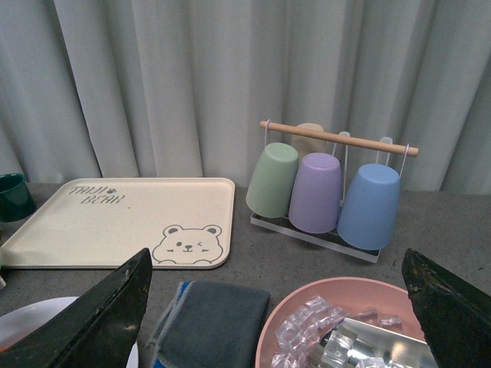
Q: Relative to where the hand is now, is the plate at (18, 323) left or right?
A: The answer is left.
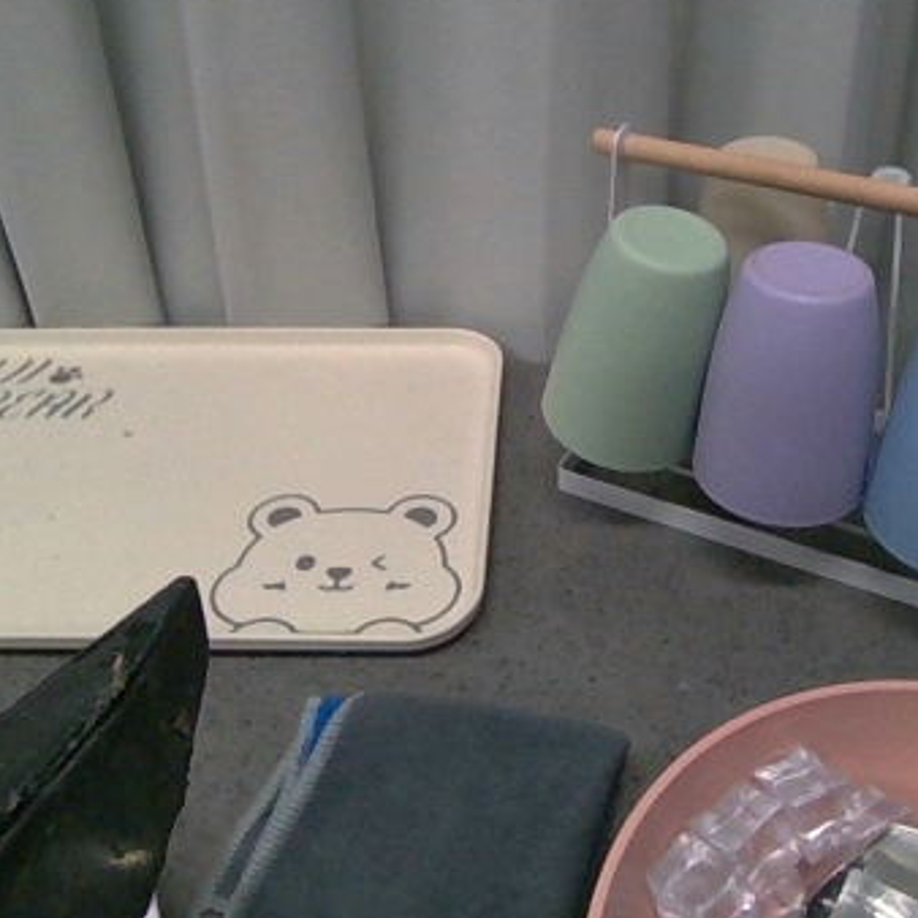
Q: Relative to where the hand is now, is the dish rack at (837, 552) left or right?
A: The answer is right.
